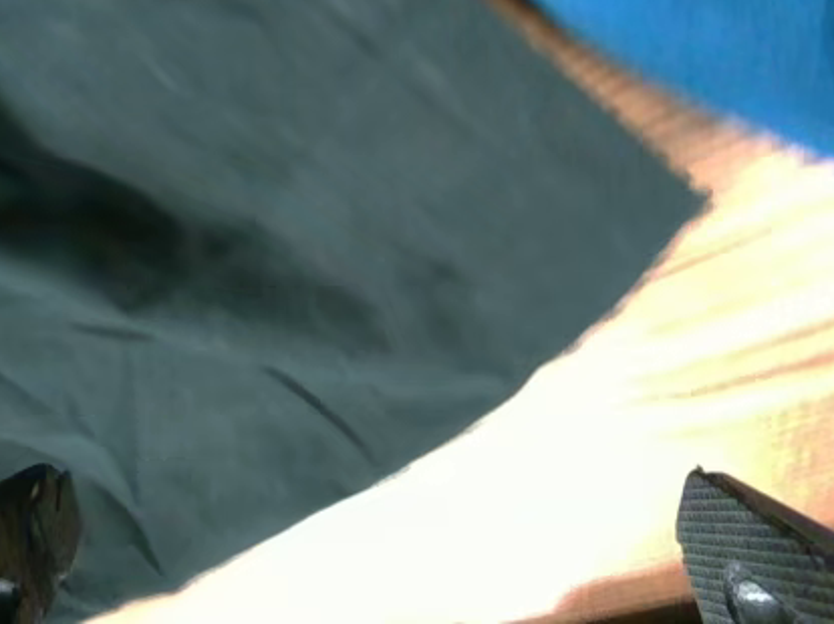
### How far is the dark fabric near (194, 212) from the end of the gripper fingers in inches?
~6.2 inches

